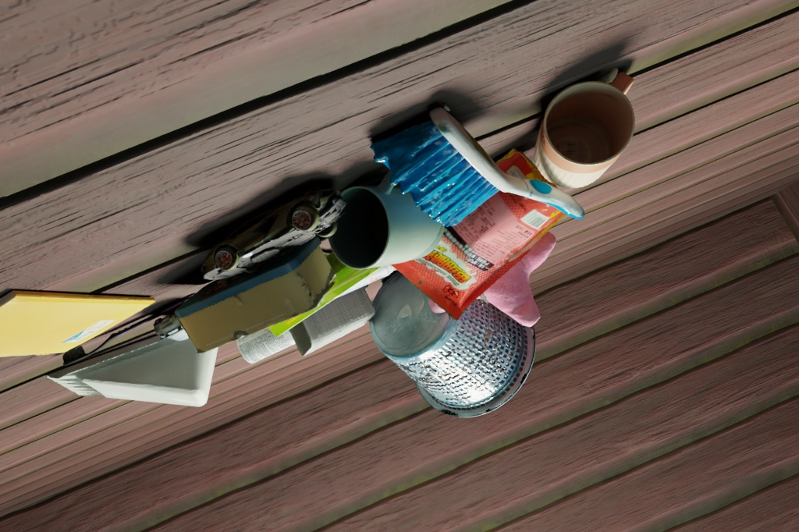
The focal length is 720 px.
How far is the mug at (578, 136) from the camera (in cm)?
72.7
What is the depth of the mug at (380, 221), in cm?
73.7
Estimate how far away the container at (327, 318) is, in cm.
107.8
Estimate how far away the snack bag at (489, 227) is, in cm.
86.4
